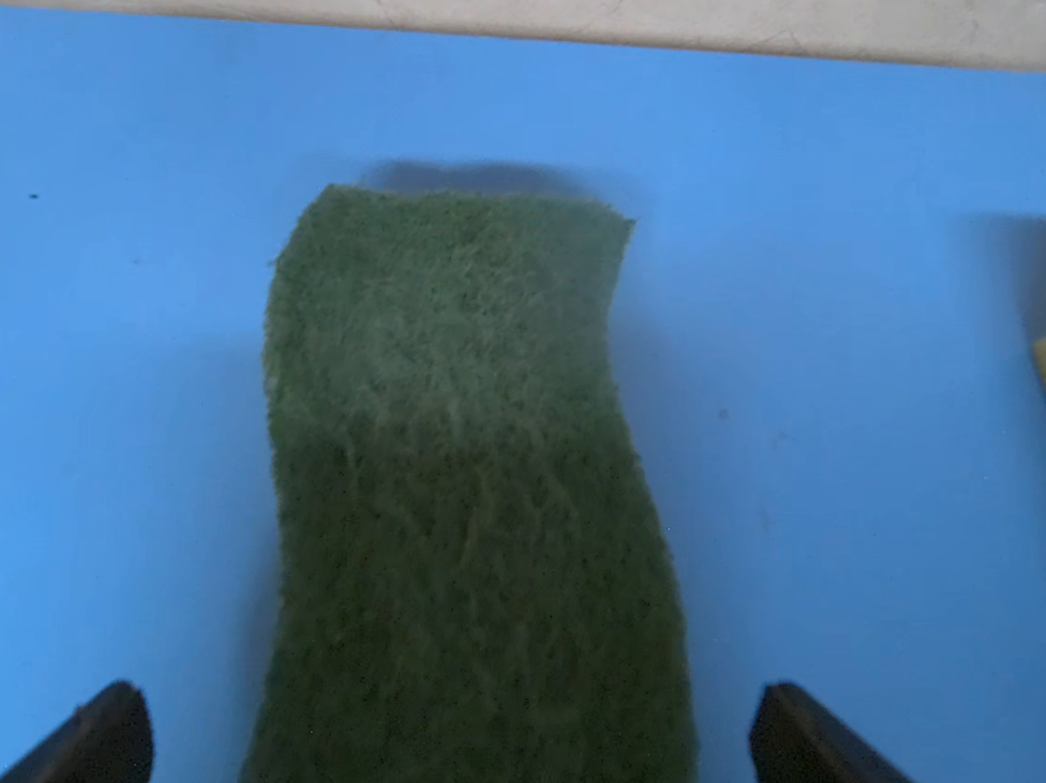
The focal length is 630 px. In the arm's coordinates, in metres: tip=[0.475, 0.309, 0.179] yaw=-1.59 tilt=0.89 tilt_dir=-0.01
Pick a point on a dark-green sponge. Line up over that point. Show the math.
Dark-green sponge: at (478, 745)
Spot straight below the gripper: (446, 708)
Gap right in the picture ≈ 0.004 m
Gap up in the picture ≈ -0.004 m
Picture right, in the arm's axes = (cos(yaw), sin(yaw)) = (cos(-1.59), sin(-1.59)) = (-0.019, -1.000)
Picture up, in the arm's axes = (-sin(yaw), cos(yaw)) = (1.000, -0.019)
Move = gap right × picture right + gap up × picture up = 0.004 × (-0.019, -1.000) + (-0.004) × (1.000, -0.019) = (-0.004, -0.004) m
Target = tip + move = (0.475, 0.309) + (-0.004, -0.004) = (0.471, 0.305) m
Distance to move = √((-0.004)² + (-0.004)²) = 0.006 m
Already lined up (within 0.02 m)? 0.006 < 0.02, so yes
